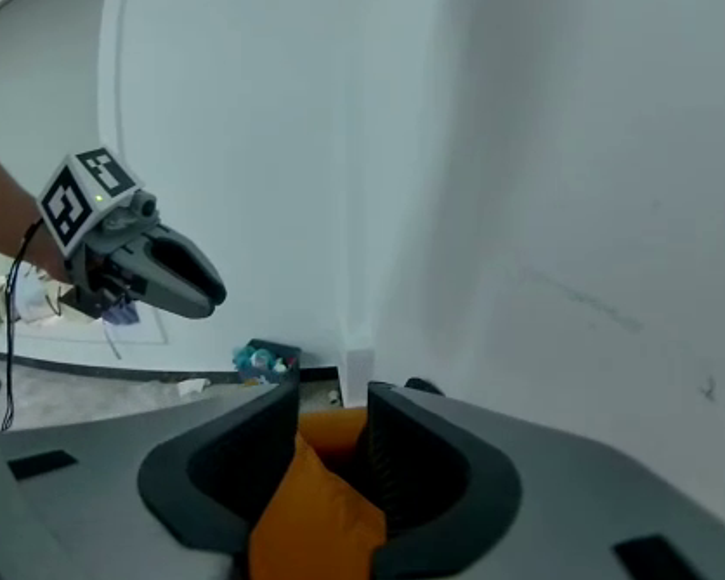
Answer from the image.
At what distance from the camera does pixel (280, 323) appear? Approximately 45.7 in.
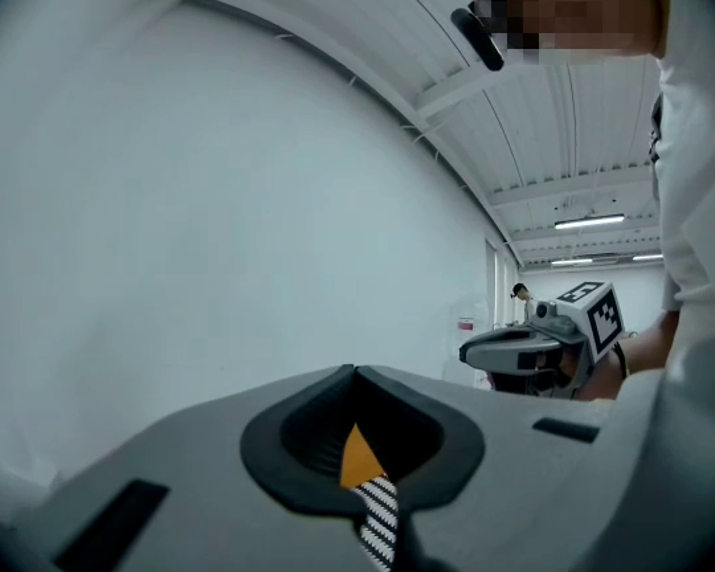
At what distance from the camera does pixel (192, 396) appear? Approximately 21.6 in.
